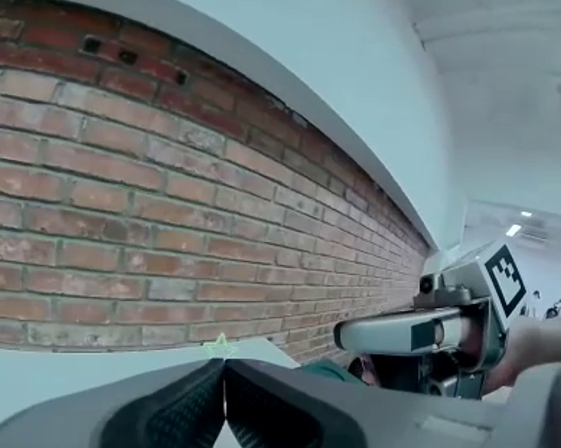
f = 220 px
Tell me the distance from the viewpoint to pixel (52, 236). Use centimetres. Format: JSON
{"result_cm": 25}
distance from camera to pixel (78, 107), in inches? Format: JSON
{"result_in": 11}
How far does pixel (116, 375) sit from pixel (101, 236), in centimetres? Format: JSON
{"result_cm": 28}
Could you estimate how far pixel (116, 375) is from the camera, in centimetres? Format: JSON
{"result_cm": 28}
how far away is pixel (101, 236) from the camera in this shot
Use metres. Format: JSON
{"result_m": 0.32}
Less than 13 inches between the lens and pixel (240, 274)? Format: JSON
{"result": false}
